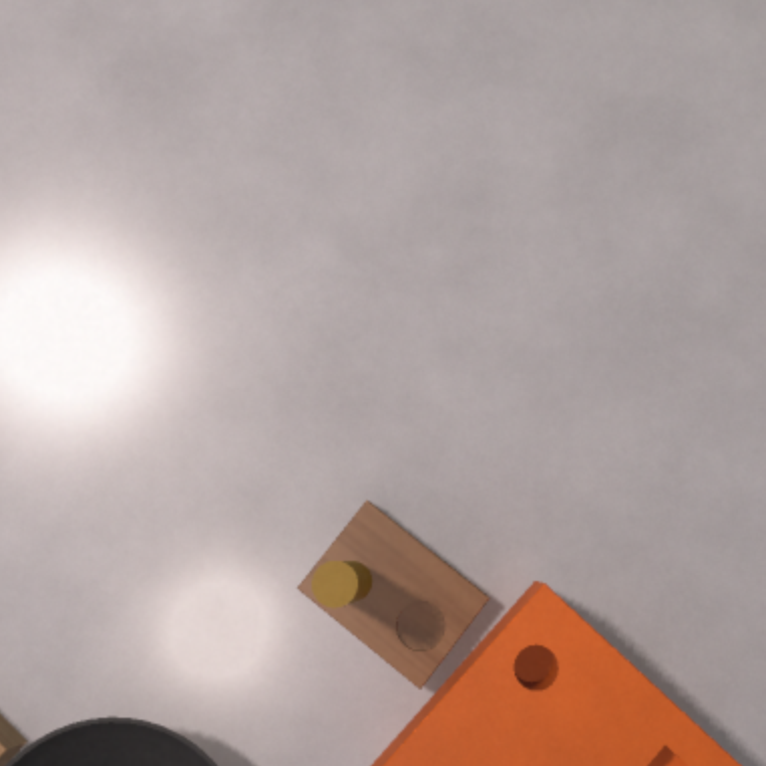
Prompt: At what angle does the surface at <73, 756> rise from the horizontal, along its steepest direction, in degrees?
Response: 42

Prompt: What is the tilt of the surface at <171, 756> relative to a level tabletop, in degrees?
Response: 43

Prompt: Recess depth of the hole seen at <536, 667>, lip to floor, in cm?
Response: 3.1

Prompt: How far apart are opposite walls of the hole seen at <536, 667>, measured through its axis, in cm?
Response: 1.6

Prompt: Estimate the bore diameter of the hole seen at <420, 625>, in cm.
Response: 2.0

